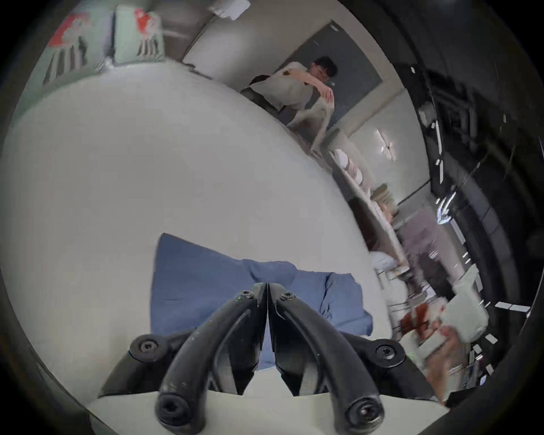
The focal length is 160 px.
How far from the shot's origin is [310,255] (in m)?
0.35

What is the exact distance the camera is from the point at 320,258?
371 millimetres

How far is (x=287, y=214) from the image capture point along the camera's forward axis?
0.38 metres

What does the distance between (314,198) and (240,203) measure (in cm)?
34.5

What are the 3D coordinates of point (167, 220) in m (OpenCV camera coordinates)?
(-0.132, 0.004, 0.176)

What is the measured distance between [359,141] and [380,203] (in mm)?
2229

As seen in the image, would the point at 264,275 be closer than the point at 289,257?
Yes

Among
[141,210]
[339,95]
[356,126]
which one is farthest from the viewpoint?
[356,126]

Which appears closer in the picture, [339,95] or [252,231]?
[252,231]

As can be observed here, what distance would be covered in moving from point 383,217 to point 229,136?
184.76 inches

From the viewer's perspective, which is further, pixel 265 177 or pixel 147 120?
pixel 265 177

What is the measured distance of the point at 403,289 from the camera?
2.78 metres

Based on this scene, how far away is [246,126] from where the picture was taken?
55.2 cm

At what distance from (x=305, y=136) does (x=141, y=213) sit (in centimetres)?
116.4

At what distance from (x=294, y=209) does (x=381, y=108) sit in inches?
136.49

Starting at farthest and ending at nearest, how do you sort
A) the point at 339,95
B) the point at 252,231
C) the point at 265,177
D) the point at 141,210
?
1. the point at 339,95
2. the point at 265,177
3. the point at 252,231
4. the point at 141,210

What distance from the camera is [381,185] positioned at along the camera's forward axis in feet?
12.47

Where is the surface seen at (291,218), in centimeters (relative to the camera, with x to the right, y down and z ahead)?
(4.4, 0.4, 37.8)

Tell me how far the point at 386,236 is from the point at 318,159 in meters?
1.85

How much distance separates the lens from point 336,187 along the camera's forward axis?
102.9cm

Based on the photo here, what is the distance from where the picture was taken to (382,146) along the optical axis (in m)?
2.87

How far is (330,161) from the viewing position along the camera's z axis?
2531mm

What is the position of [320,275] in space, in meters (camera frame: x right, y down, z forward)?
(0.104, 0.126, 0.324)
